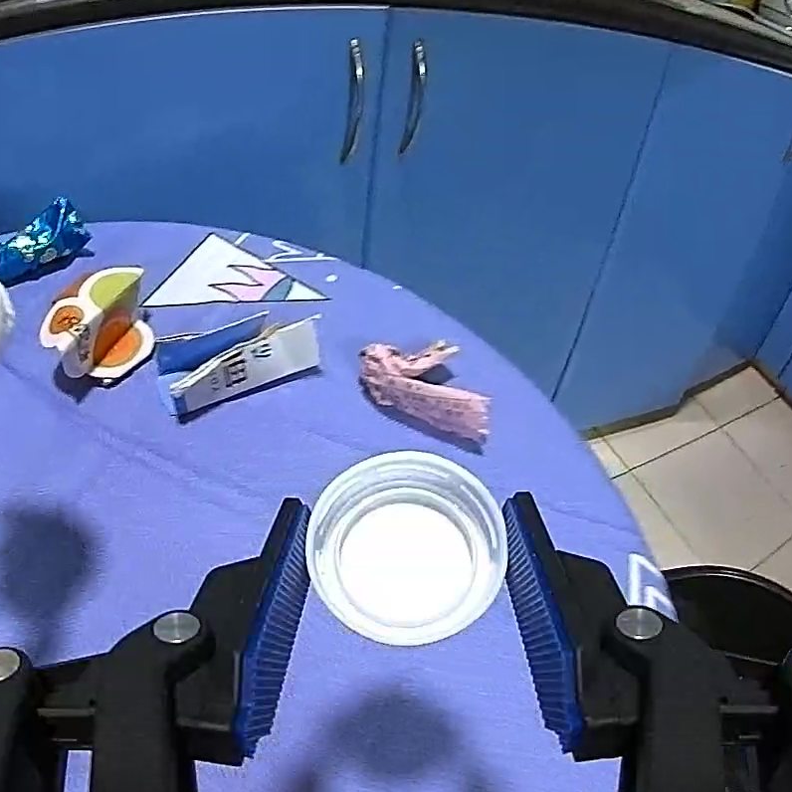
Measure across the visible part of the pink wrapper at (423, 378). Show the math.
Actual size: about 7.0 cm
Opposite edges: (360, 352), (489, 405)
Size in the image = sqrt((489 - 360)^2 + (405 - 352)^2) = 139 px
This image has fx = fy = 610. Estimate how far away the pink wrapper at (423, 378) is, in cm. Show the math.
Distance from the camera = focal length * actual size / size in the image = 610 * 7.0 / 139 = 30.7 cm
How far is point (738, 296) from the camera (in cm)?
105.9
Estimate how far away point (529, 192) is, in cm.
66.0
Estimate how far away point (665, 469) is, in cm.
109.2
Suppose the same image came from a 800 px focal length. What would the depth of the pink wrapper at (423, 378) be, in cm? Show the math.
Distance from the camera = focal length * actual size / size in the image = 800 * 7.0 / 139 = 40.3 cm
